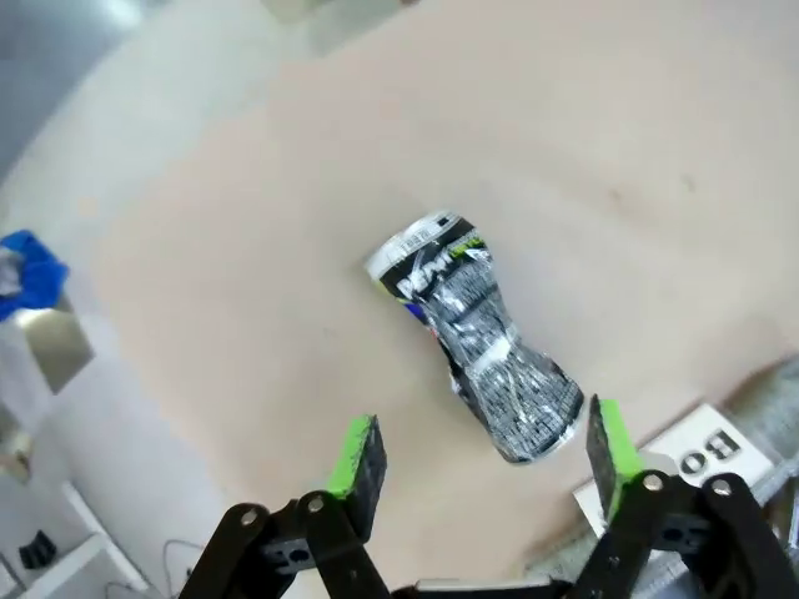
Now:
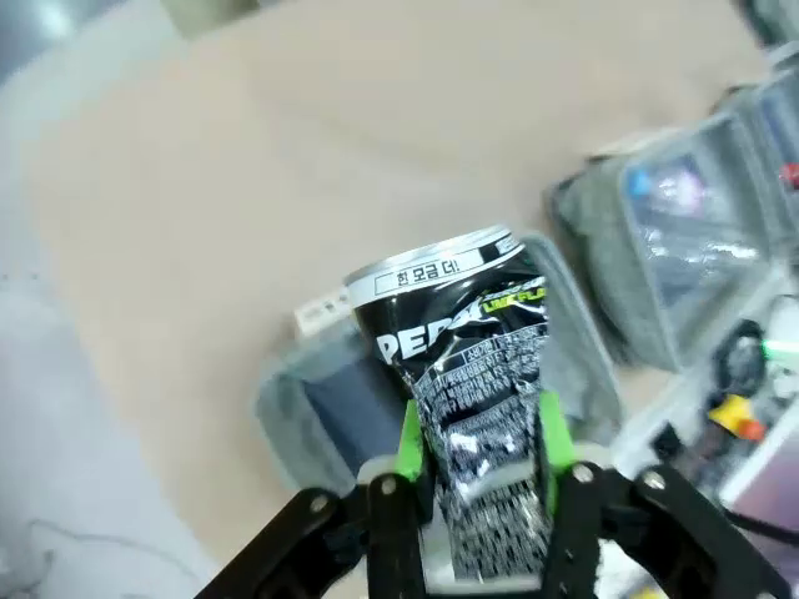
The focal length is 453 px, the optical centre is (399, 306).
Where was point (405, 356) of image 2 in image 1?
moved
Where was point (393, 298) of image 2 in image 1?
moved
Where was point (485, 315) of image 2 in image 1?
moved
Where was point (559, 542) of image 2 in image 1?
on the gripper
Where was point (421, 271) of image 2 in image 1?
moved
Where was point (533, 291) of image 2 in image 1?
moved
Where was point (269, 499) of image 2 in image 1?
out of view
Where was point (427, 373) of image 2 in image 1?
moved
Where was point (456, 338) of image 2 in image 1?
moved
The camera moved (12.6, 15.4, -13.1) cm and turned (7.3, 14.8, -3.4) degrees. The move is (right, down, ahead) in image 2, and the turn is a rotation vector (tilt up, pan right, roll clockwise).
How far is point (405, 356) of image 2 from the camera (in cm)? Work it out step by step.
In image 1: it moved, so can't triangulate
Estimated depth ≈ 11.3 cm
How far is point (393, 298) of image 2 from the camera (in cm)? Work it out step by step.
In image 1: it moved, so can't triangulate
Estimated depth ≈ 11.3 cm
